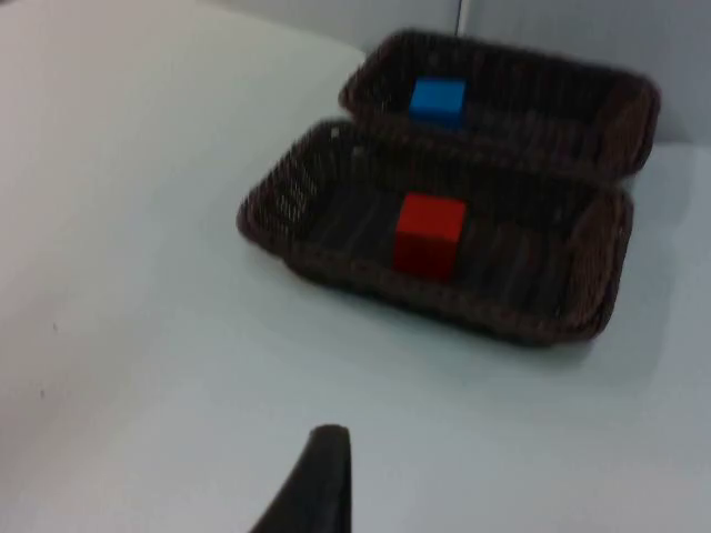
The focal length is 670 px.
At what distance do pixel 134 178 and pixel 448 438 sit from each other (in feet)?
1.352

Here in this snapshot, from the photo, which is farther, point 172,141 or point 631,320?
point 172,141

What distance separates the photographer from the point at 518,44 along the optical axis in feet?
2.540

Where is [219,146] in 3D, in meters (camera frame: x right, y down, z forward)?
(-0.143, -0.149, 0.721)

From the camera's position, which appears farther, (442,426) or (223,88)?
(223,88)

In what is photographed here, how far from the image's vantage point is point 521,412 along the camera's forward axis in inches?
19.13

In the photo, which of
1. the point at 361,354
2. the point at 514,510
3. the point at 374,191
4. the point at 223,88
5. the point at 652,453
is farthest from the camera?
the point at 223,88

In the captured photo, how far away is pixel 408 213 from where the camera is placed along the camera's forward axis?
545mm

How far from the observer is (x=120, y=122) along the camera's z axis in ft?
2.460

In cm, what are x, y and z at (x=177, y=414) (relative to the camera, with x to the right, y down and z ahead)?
(-12.5, 9.1, 48.0)

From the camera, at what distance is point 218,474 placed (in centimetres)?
44.8

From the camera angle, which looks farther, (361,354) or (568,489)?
(361,354)

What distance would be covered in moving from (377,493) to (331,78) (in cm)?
55.3

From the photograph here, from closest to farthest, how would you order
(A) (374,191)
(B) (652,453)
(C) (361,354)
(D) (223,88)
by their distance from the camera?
(B) (652,453) < (C) (361,354) < (A) (374,191) < (D) (223,88)

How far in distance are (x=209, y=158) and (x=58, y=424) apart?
1.088ft

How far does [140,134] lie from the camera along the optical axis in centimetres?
73.4

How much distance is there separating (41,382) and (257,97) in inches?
17.02

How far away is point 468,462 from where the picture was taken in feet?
1.498

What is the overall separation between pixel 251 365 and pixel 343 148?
0.241 meters

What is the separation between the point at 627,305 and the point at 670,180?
0.201 metres

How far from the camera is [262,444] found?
464mm

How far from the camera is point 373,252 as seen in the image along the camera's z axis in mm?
583

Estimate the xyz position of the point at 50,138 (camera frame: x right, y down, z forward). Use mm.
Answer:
(-322, -157, 726)
